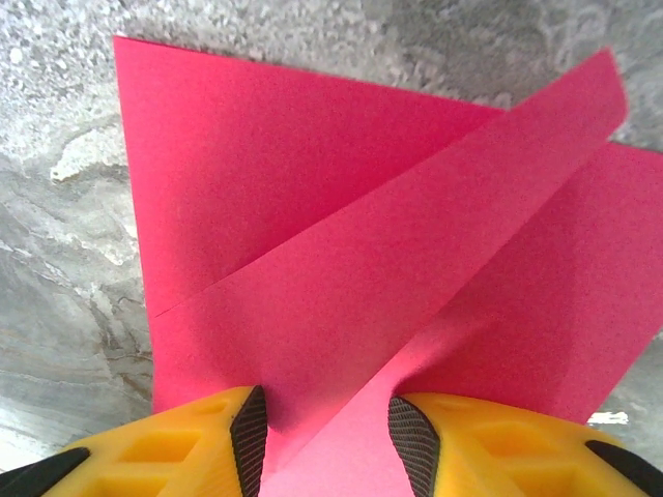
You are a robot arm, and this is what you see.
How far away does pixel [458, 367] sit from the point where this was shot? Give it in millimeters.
Approximately 76 mm
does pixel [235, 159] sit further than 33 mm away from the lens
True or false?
True
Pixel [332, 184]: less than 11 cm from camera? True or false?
True
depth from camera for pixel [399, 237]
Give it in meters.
Approximately 0.066 m
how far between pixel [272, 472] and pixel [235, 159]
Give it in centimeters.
Approximately 8.8 cm
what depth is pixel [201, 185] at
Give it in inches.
Approximately 2.9 in
